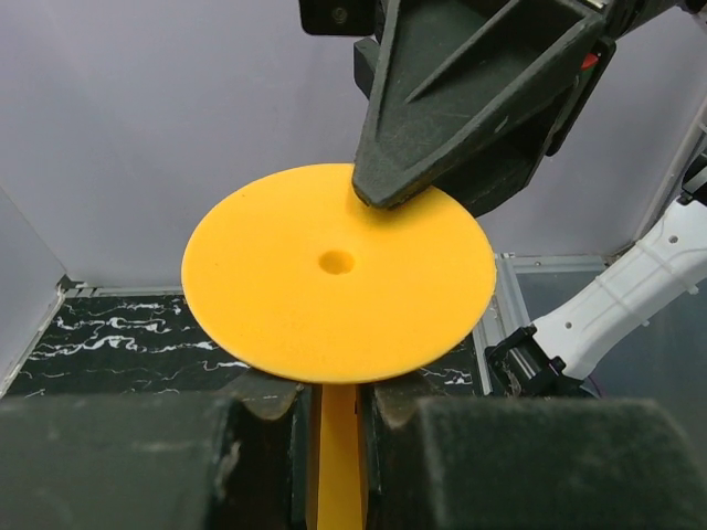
How much distance separates the camera from pixel (54, 124)?
59.1 cm
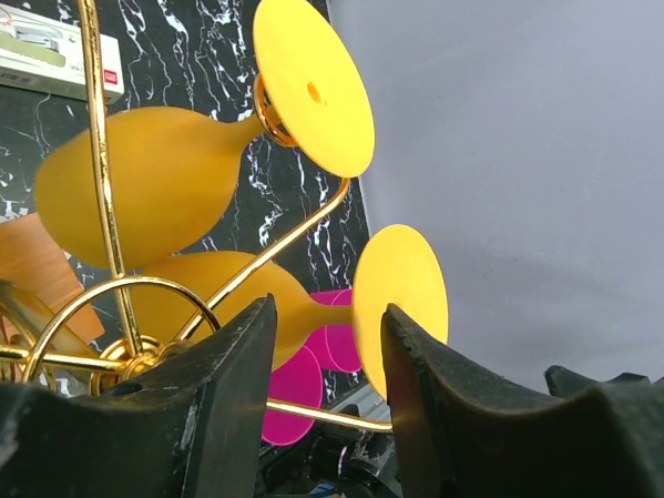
How much distance separates the camera from pixel (262, 303)?
13.9 cm
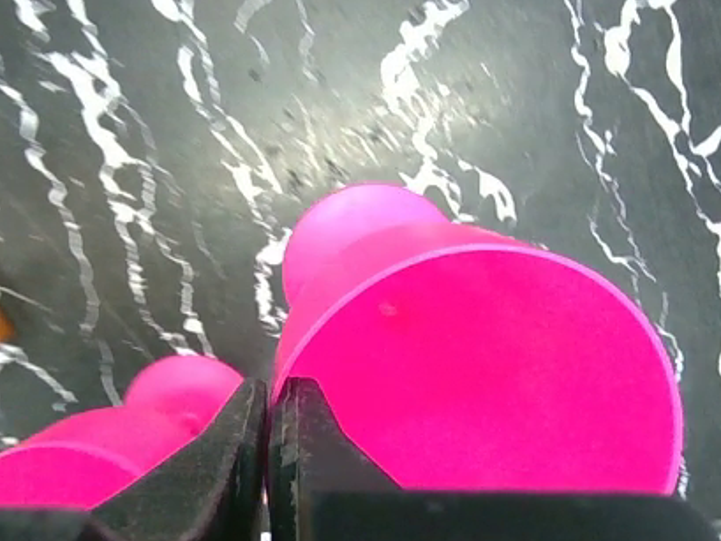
How much distance separates the camera from pixel (270, 22)?
34.8 cm
